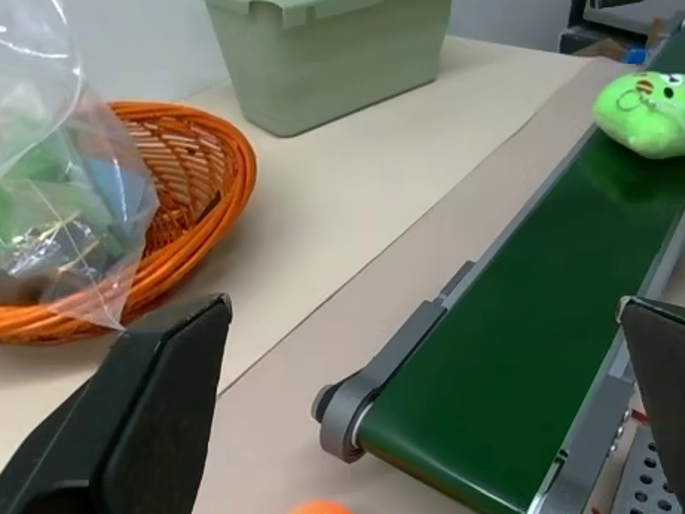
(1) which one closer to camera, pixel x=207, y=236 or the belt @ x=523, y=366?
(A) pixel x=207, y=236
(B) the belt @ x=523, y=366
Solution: B
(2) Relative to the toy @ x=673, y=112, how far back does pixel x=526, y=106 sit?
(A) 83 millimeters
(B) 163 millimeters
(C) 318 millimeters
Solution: C
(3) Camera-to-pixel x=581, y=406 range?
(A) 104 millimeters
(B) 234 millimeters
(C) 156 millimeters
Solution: B
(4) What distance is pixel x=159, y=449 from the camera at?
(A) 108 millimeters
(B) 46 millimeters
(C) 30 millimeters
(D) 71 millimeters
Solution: D
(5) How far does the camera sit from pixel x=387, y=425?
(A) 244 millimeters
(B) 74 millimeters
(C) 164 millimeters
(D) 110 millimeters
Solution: A
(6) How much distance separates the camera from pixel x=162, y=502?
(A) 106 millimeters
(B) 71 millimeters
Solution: B
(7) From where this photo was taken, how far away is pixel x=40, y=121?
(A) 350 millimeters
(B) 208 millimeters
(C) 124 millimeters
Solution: A
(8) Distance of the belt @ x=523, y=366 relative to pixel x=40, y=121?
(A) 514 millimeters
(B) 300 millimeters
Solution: B
